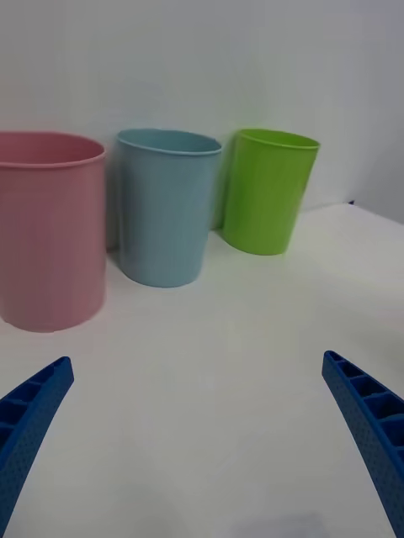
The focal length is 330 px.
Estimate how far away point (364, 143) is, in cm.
93.6
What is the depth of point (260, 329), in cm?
49.5
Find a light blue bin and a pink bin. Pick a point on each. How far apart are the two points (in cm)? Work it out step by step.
Light blue bin: pixel (164, 193), depth ≈ 46.7 cm
Pink bin: pixel (52, 203), depth ≈ 35.1 cm
Difference in the image plane ≈ 11.3 cm
Depth difference = 46.7 − 35.1 = 11.6 cm
Total distance = √(difference in the image plane² + depth difference²) = √(11.3² + 11.6²) = 16.2 cm
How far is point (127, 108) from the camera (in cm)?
52.1
